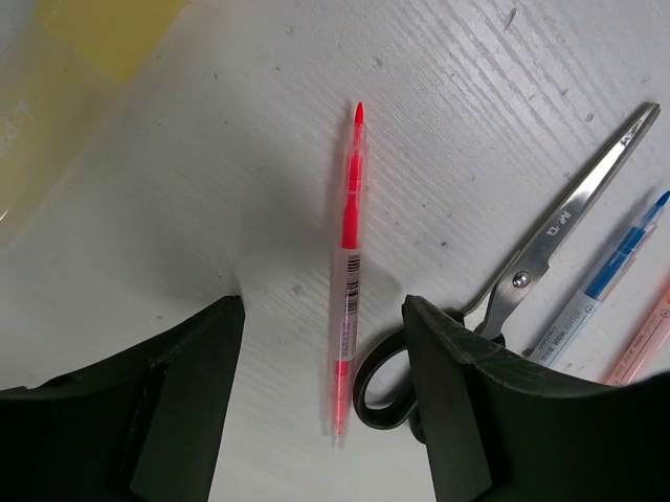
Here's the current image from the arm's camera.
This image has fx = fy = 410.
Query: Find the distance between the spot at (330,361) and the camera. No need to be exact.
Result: I'd estimate 0.17 meters.
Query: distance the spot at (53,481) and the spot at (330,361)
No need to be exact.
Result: Looks like 0.12 meters.
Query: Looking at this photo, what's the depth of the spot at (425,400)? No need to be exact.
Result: About 0.10 meters.
